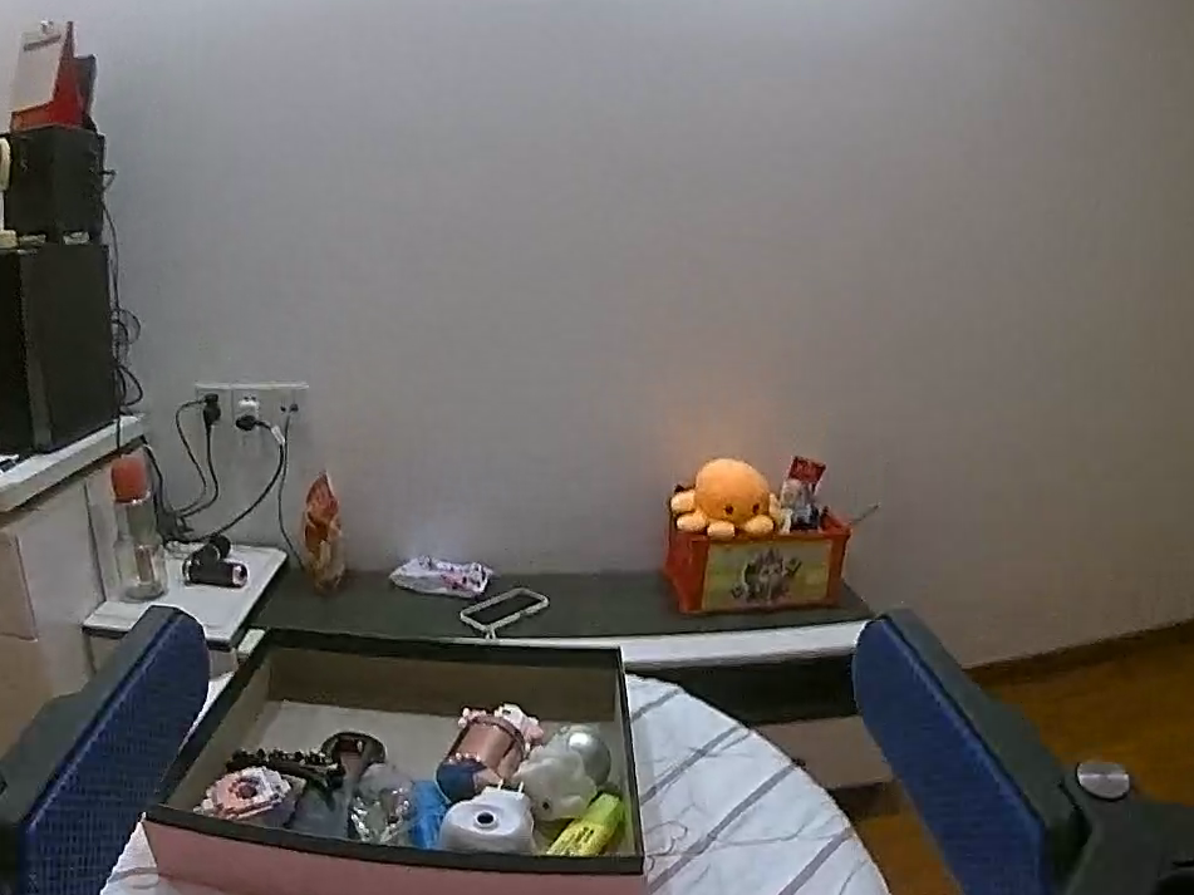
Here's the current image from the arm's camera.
> check: width of the orange plush < 9 centimeters?
No.
> Which one is closer up, the pink-sided box or the yellow marker located at (599, 825)? Tell me briefly.
The yellow marker sits closer.
